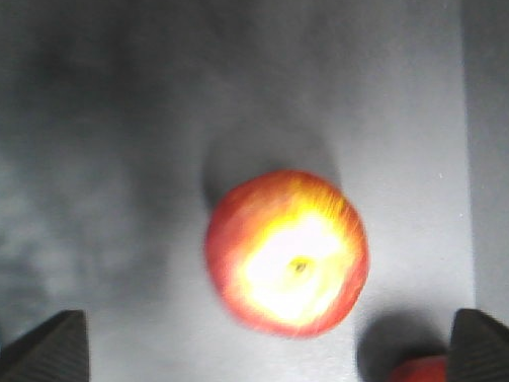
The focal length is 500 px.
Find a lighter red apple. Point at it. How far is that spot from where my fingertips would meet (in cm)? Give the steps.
Where the fingertips would meet: at (268, 348), depth ≈ 12.0 cm
Lighter red apple: at (286, 254), depth ≈ 18.8 cm
Forward = object depth - fingertip depth = 18.8 - 12.0 = 6.8 cm
Right of the fingertips ≈ 0.7 cm
Down from the fingertips ≈ -1.8 cm
Straight-line distance = √(forward² + right² + down²) = √(6.8² + 0.7² + (-1.8)²) = 7.1 cm
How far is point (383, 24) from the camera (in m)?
0.252
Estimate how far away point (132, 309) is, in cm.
28.1
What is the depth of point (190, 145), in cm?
26.4
